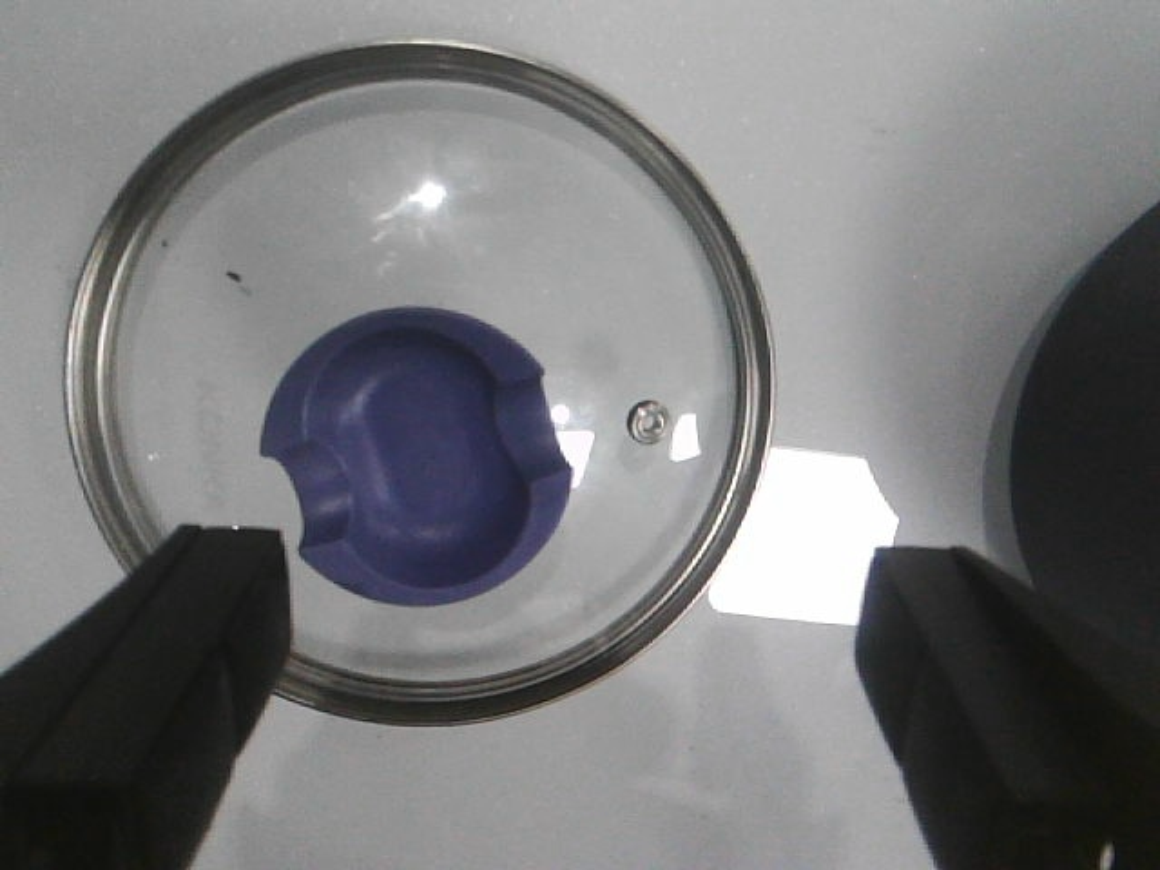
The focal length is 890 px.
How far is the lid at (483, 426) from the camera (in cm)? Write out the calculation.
True size ≈ 16.8 cm
Opposite edges: (153, 154), (693, 599)
Size in pixels = √((693 - 153)² + (599 - 154)²) = 700 px
Distance = focal length · true size / size in pixels = 890 · 16.8 / 700 = 21.4 cm
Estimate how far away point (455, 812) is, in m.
0.251
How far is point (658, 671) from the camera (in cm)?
24.9
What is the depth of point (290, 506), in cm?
22.7
